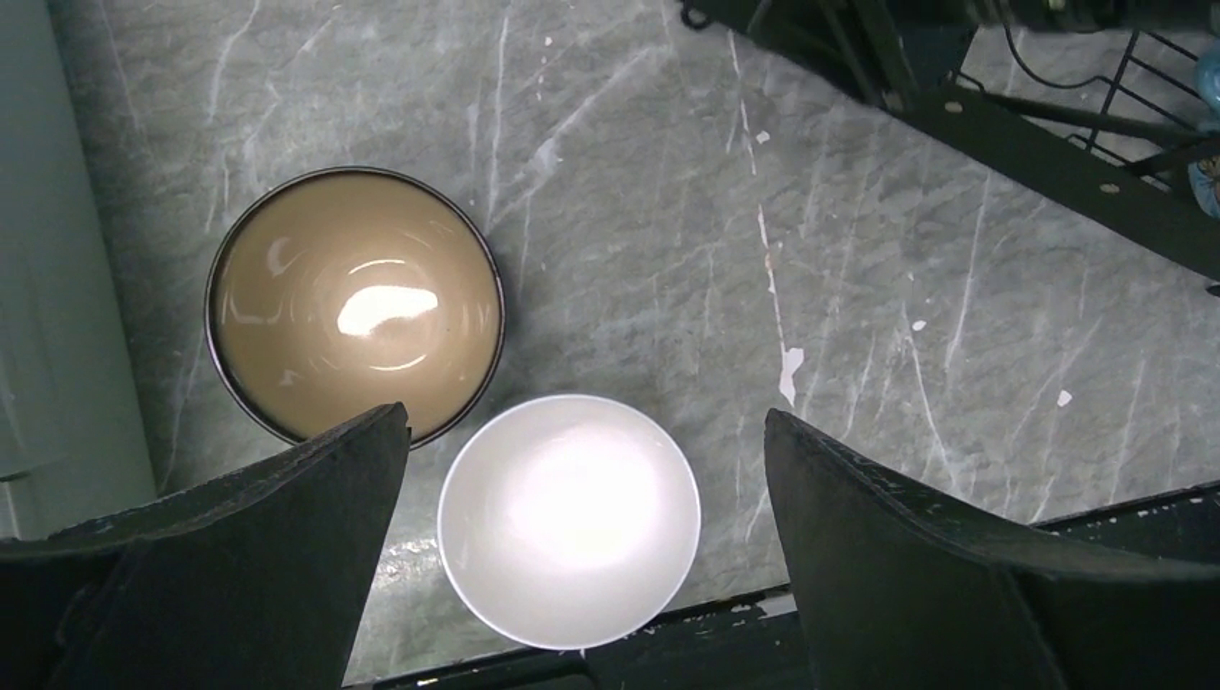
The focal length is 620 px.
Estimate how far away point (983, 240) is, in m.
0.364
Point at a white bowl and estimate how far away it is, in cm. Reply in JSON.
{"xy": [570, 495], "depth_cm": 32.9}
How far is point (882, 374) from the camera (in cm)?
36.1
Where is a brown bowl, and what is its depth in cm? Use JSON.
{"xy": [353, 319], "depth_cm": 30.9}
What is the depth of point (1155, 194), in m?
0.328
